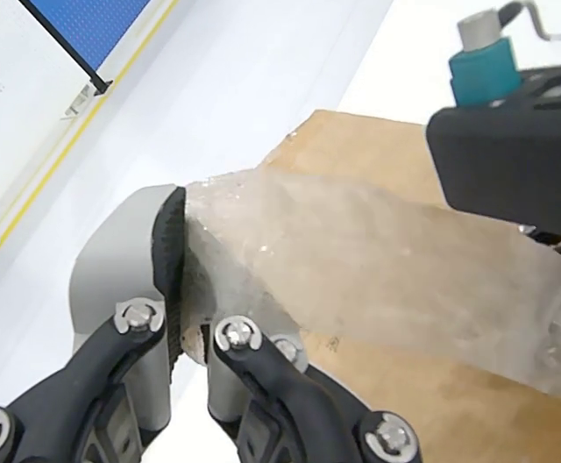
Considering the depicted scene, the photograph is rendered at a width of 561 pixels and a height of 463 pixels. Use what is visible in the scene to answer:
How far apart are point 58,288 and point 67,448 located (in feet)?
6.534

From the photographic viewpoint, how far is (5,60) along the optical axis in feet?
7.520

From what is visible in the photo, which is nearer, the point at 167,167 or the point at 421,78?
the point at 421,78

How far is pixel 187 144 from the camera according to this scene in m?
1.983

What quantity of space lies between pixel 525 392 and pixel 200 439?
340 mm

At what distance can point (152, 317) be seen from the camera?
9.1 cm

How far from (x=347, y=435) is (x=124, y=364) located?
0.045 metres

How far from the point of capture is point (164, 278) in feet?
0.356

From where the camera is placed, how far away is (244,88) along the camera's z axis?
2.047 m

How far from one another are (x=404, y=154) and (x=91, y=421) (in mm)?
329

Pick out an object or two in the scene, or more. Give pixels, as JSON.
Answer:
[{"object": "clear tape strip", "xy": [379, 268]}]

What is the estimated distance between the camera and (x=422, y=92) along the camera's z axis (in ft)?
2.057

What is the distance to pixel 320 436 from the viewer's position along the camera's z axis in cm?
7.3

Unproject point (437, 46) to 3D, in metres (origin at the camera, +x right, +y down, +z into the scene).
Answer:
(0.226, -0.269, 0.663)

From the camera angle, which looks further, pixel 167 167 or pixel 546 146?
pixel 167 167

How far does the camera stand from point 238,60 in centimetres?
222.8

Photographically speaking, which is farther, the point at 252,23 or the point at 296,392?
the point at 252,23

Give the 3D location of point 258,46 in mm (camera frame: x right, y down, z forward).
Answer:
(-112, -979, 2228)
